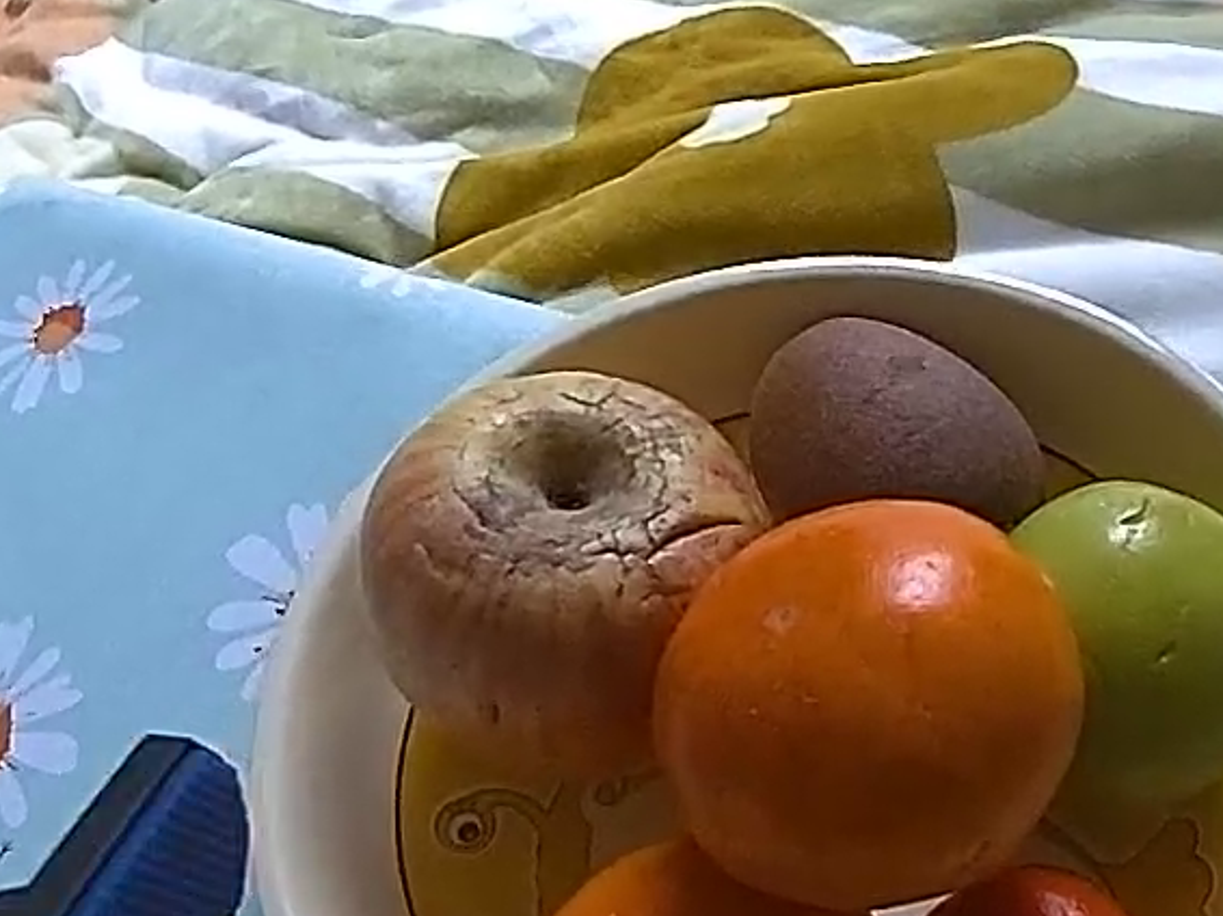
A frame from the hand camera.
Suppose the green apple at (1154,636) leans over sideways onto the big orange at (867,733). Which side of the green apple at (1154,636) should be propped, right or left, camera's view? left
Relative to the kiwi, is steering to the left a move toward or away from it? away from
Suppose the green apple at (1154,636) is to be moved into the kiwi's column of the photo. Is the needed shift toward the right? no
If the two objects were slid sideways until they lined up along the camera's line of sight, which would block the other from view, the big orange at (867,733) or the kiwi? the big orange
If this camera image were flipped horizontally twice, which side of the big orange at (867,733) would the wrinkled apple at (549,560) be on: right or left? left
